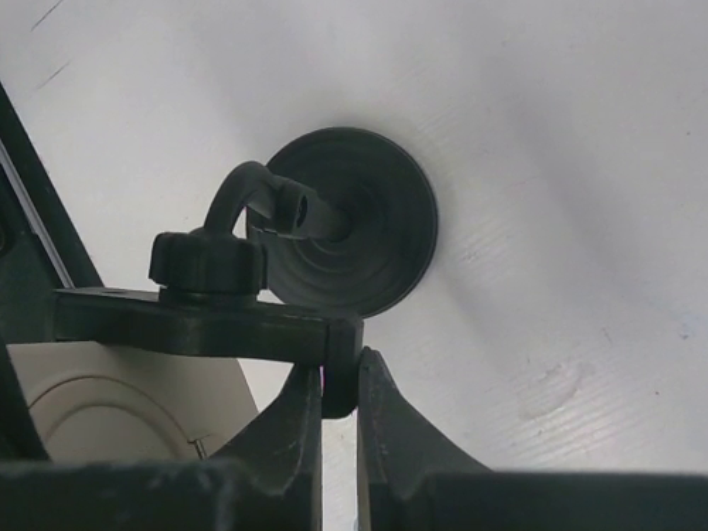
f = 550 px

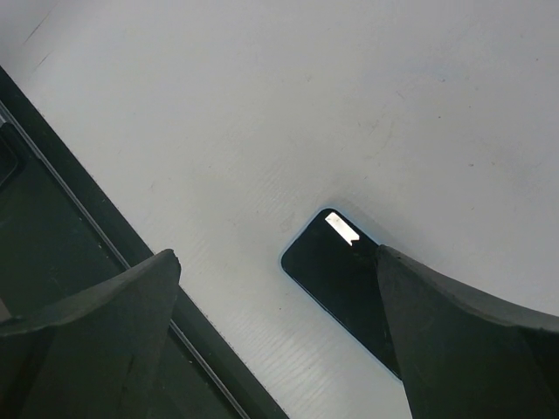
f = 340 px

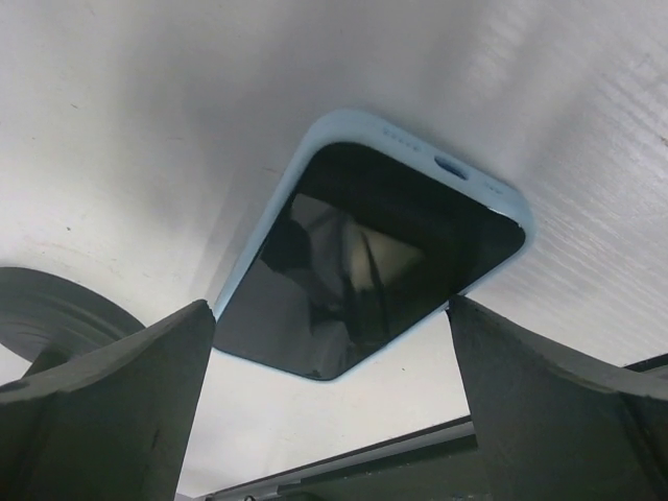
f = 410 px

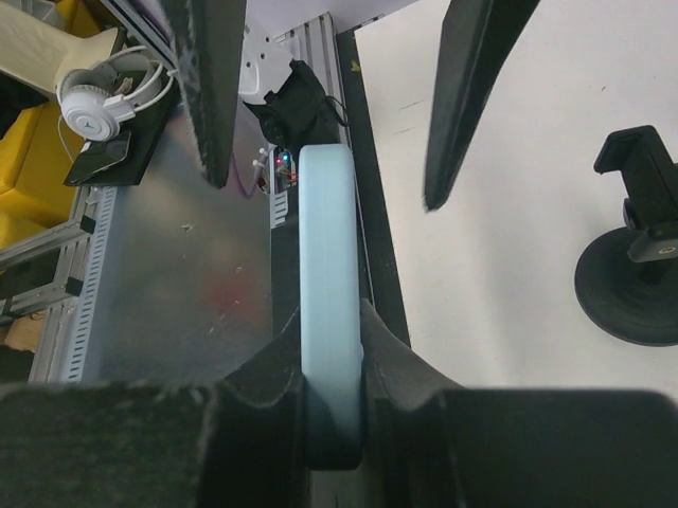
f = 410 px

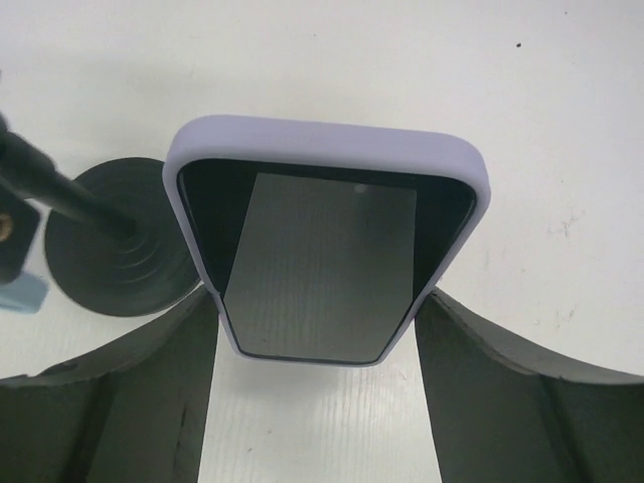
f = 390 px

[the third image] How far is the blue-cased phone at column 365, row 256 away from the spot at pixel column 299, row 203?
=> 31 mm
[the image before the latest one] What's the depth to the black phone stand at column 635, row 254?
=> 237 mm
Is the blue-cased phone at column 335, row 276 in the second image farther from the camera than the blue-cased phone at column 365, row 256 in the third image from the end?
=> yes
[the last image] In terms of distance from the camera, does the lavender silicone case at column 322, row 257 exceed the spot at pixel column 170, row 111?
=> no
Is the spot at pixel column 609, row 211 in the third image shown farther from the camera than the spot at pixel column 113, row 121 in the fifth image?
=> no
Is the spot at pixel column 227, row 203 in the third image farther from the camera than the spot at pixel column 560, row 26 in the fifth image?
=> no
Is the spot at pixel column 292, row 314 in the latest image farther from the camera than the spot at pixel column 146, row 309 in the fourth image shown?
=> no
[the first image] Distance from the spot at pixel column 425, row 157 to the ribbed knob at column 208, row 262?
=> 220 mm
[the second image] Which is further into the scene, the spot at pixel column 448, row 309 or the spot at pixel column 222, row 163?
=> the spot at pixel column 222, row 163
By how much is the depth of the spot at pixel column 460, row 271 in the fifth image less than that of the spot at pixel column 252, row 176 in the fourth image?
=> 342 mm
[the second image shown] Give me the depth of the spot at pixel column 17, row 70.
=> 410 mm
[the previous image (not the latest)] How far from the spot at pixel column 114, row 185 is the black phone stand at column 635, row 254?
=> 814 mm
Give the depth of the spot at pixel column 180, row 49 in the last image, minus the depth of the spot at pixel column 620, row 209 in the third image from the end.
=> 198 mm
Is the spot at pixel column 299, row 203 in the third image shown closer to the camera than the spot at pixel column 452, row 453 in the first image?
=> no
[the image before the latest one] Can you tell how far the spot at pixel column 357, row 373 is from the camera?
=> 82 mm
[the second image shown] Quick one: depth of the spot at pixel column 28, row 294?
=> 361 mm
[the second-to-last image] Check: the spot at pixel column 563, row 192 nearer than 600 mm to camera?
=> yes
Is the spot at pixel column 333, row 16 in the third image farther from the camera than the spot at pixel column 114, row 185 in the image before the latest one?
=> no
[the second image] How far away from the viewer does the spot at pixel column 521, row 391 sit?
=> 62 mm
